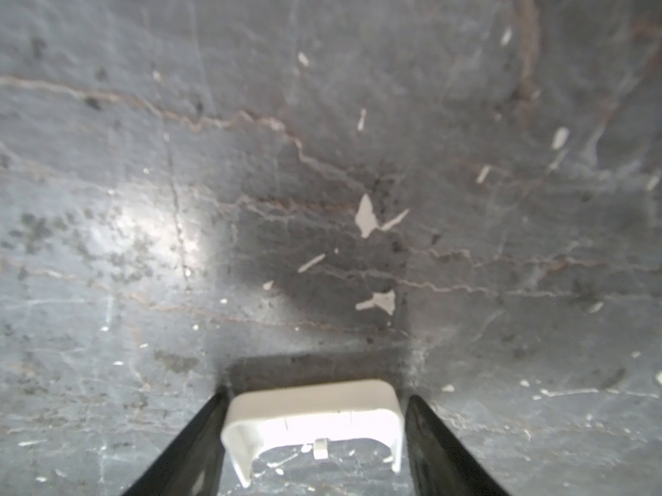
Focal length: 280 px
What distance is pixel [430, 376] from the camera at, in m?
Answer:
around 0.095 meters
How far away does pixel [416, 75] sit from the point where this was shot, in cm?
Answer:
around 5.3 centimeters
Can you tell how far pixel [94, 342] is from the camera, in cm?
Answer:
around 7.7 centimeters
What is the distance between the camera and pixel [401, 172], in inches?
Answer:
around 2.4 inches
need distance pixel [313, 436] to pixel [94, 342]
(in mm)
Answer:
around 78 millimeters
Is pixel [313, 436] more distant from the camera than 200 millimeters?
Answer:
nope
